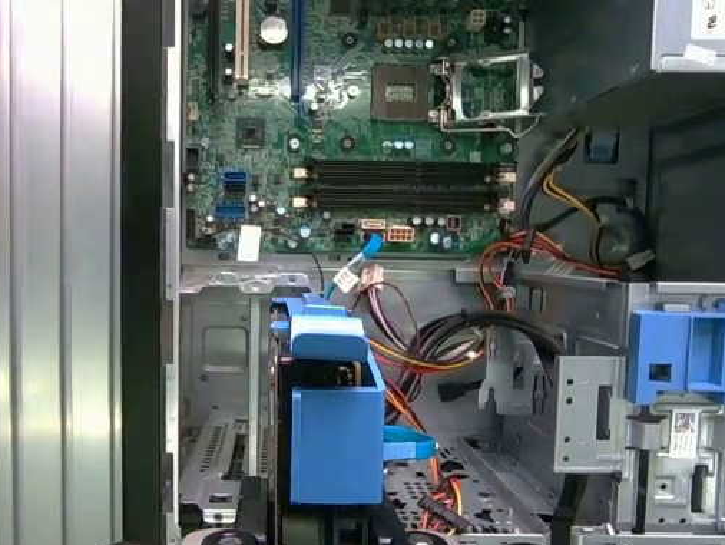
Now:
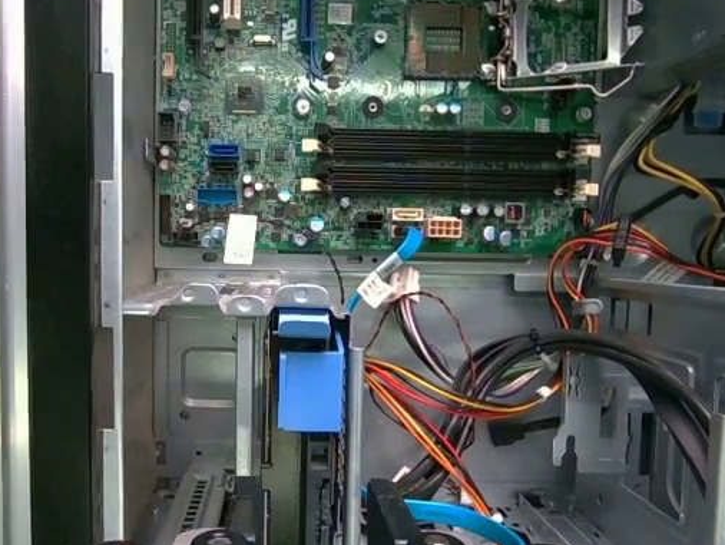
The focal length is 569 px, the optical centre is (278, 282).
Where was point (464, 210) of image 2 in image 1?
[416, 221]
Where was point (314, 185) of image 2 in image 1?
[303, 202]
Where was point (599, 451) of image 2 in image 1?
[512, 398]
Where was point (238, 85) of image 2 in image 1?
[246, 126]
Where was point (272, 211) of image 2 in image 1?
[272, 221]
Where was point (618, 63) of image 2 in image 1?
[527, 113]
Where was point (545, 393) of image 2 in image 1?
[472, 356]
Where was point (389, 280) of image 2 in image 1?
[360, 273]
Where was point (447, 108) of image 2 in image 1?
[403, 144]
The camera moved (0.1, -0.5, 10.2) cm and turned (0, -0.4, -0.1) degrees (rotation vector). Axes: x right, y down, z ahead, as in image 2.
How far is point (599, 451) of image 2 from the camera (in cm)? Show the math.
Match in image 1: (512, 398)
Lens distortion: small
Corrected for the turn = (512, 398) rotated by (0, 0.4, 0.1) degrees = (516, 399)
Parallax in x = 516 - 599 = -83 px
Pixels from centre = 516 - 278 = 238 px
Depth = (focal length * move right - pixels from centre * move ahead) / parallax = (569 * 0.1 - 238 * 10.2) / (-83) = (56.9 - 2427.6) / (-83) = -2370.7 / (-83) = 28.6 cm
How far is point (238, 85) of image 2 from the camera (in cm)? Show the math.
Match in image 1: (246, 126)
Lens distortion: small
Corrected for the turn = (246, 126) rotated by (0, 0.4, 0.1) degrees = (250, 126)
Parallax in y = 126 - 85 = 41 px
Pixels from centre = 126 - 282 = -156 px
Depth = (focal length * move down - pixels from centre * move ahead) / parallax = (569 * (-0.5) - (-156) * 10.2) / 41 = (-284.5 - (-1591.2)) / 41 = 1306.7 / 41 = 31.9 cm
